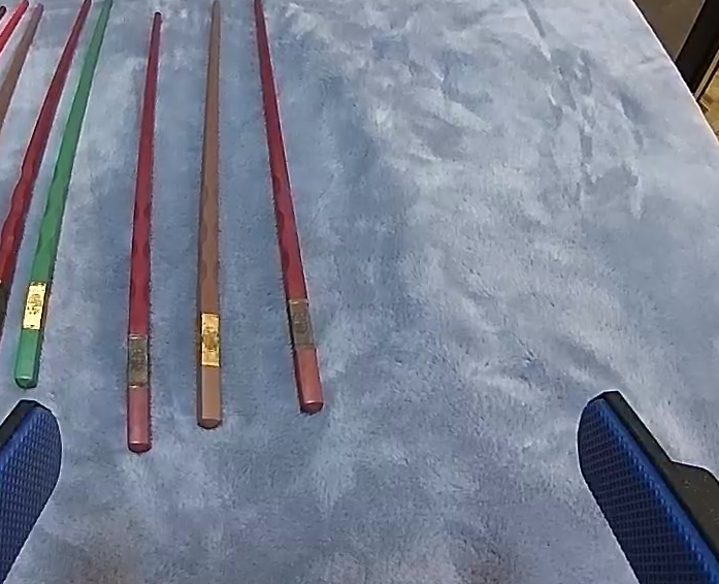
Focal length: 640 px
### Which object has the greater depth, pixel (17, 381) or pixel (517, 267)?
pixel (517, 267)

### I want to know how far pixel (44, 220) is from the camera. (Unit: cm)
about 22.7 cm

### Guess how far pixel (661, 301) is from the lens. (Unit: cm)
about 24.7 cm

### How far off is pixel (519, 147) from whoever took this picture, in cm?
about 28.6 cm

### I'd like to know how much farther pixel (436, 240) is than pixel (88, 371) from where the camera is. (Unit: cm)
about 4.8 cm

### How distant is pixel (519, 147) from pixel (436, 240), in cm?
about 7.5 cm

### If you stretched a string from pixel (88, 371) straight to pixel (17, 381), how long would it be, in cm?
about 2.5 cm

